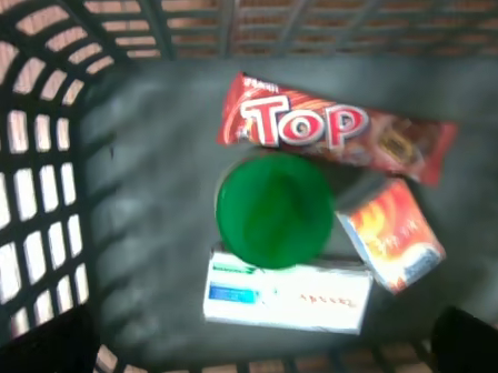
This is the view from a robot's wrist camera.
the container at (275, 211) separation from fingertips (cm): 11
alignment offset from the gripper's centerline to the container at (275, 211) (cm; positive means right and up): 1, -2
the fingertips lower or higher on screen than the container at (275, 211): lower
